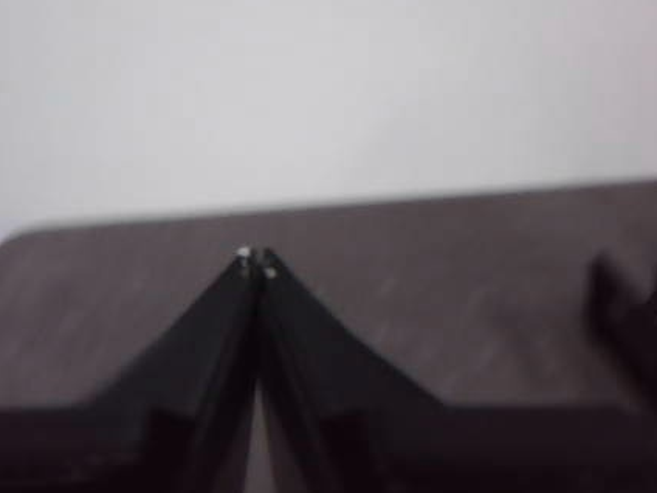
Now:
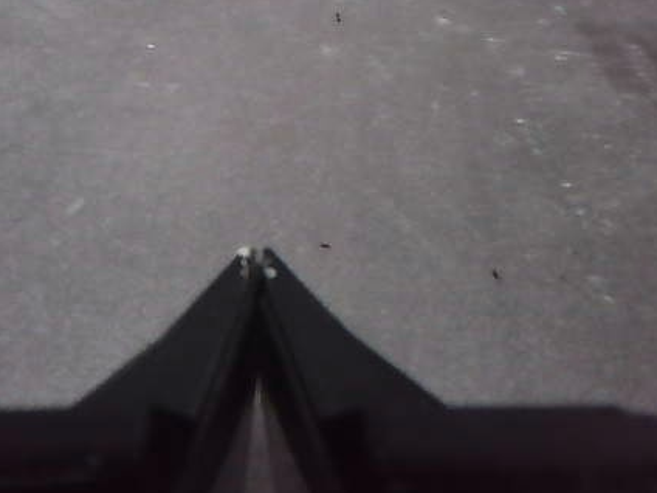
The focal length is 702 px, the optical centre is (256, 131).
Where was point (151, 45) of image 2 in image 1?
hidden
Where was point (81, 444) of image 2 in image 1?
on the gripper
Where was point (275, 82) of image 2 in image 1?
hidden
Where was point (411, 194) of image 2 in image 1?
out of view
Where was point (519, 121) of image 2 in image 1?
hidden
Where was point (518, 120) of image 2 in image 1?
hidden
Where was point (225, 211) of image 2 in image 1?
out of view
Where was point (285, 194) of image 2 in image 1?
out of view
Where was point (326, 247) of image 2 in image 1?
out of view
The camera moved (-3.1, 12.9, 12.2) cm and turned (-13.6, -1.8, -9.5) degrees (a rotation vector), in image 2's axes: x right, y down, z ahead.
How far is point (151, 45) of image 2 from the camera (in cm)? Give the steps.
Same point in image 1: hidden, so can't triangulate
Depth by eye ≈ 45.0 cm
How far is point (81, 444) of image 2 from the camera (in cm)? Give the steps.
Same point in image 1: it moves with the camera, so can't triangulate
Depth by eye ≈ 5.4 cm
